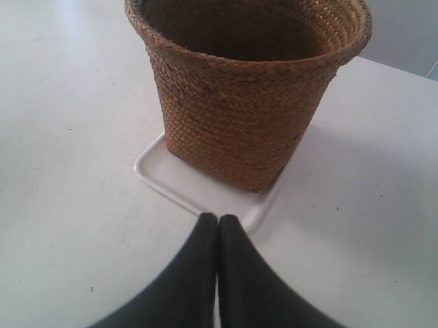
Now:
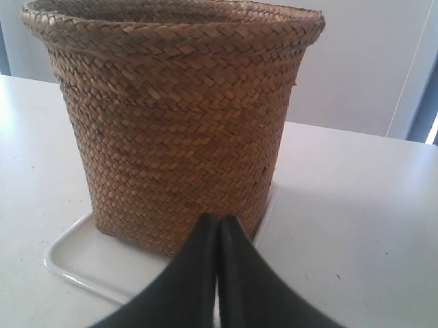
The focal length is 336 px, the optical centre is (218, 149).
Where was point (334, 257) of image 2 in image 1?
[338, 195]
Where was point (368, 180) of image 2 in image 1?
[391, 128]
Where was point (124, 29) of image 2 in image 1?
[209, 63]
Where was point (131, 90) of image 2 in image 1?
[207, 90]
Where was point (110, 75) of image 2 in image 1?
[193, 78]
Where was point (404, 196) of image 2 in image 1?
[416, 148]
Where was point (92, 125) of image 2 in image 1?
[174, 97]
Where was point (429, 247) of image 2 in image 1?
[416, 197]
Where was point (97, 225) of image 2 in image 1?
[169, 149]
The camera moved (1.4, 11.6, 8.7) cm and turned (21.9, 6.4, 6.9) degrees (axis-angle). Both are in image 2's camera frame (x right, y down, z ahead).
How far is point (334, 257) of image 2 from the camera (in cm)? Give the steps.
In image 1: (338, 195)
Lens distortion: small
With the camera's turn undone = (338, 195) rotated by (-21.9, -6.4, -6.9) degrees = (322, 321)
Parallax in y = 321 - 257 = 64 px
Pixels from centre = 321 - 149 = 172 px
Depth = (focal length × move down - pixels from centre × move ahead) / parallax = (336 × 11.6 - 172 × 8.7) / 64 = (3897.6 - 1496.4) / 64 = 2401.2 / 64 = 37.5 cm
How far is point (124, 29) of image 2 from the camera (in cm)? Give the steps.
In image 1: (209, 63)
Lens distortion: small
With the camera's turn undone = (209, 63) rotated by (-21.9, -6.4, -6.9) degrees = (169, 197)
Parallax in y = 197 - 29 = 168 px
Pixels from centre = 197 - 149 = 48 px
Depth = (focal length × move down - pixels from centre × move ahead) / parallax = (336 × 11.6 - 48 × 8.7) / 168 = (3897.6 - 417.6) / 168 = 3480 / 168 = 20.7 cm
